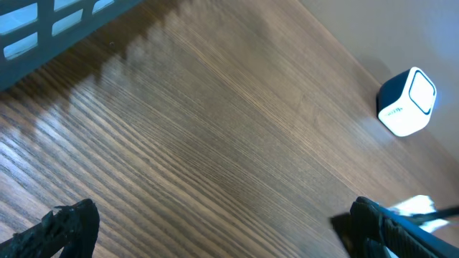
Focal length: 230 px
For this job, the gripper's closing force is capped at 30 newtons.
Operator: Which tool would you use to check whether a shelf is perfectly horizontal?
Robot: A spirit level
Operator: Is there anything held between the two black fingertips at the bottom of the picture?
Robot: No, the space between the fingertips looks empty.
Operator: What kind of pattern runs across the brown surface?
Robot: It has a streaky wood-grain pattern of darker and lighter lines.
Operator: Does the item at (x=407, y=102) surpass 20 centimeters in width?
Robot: Nope
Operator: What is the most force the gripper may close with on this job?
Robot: 30 newtons
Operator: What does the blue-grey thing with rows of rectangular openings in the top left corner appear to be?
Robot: It appears to be part of a basket or crate.
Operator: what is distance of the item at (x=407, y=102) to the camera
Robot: 45.6 centimeters
